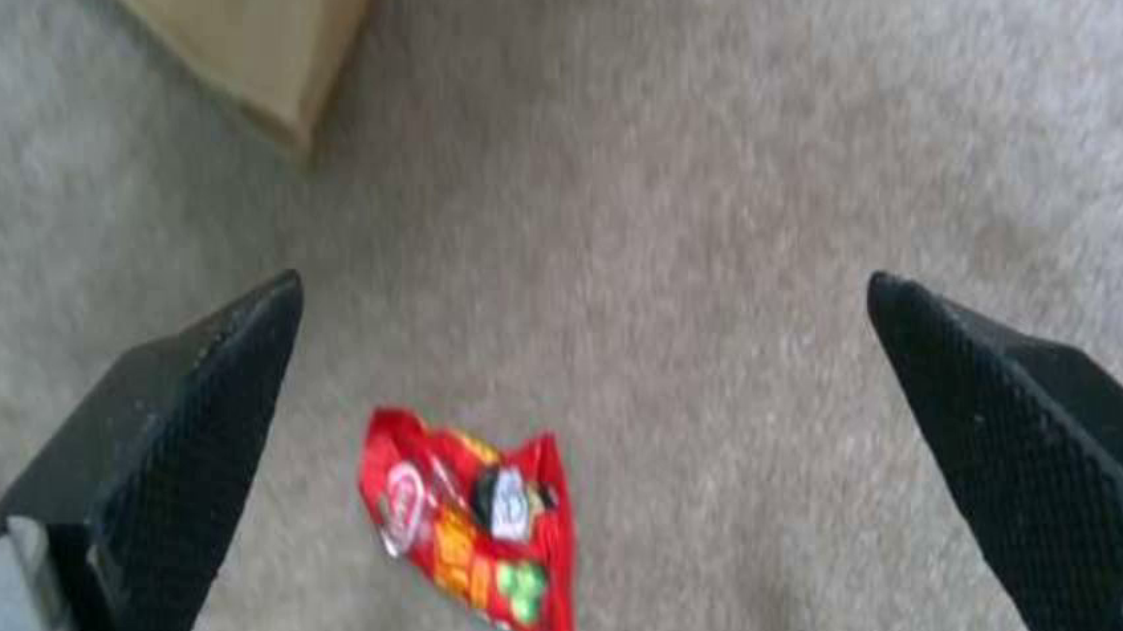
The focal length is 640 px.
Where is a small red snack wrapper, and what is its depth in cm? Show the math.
Location: (477, 513)
Edge pixels: (371, 519), (571, 552)
Span in pixels = sqrt((571 - 371)^2 + (552 - 519)^2) = 203 px
Physical span: about 6.5 cm
Depth = focal length * physical span / span in pixels = 640 * 6.5 / 203 = 20.5 cm
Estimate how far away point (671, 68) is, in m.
0.249
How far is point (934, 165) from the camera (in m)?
0.236
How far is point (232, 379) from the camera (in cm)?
9.2
